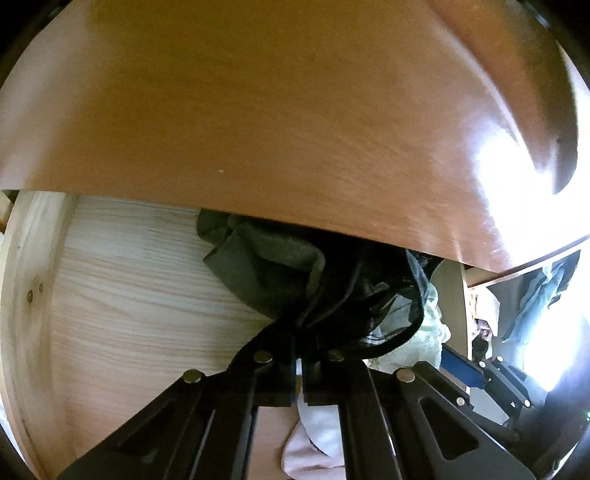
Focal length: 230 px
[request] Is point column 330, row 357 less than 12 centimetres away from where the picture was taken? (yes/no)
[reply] Yes
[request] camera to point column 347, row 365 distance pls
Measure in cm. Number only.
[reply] 7.7
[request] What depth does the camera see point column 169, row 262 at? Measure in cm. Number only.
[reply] 12.5
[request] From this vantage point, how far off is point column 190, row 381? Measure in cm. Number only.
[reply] 6.5
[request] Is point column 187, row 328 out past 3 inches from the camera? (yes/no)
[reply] Yes
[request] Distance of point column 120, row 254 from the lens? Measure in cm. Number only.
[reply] 11.1
